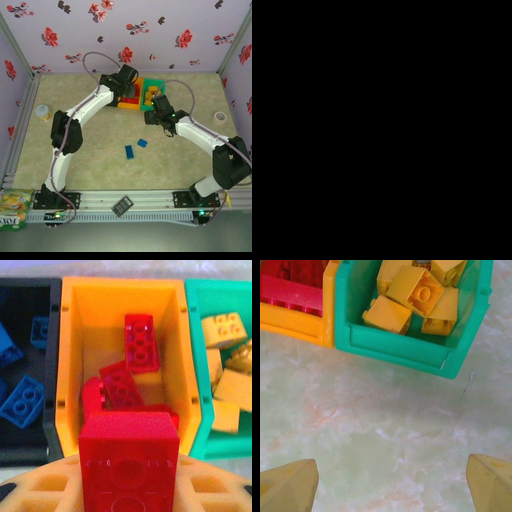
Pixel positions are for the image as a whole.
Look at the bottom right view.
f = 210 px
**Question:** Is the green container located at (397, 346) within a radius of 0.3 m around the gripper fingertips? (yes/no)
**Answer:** Yes

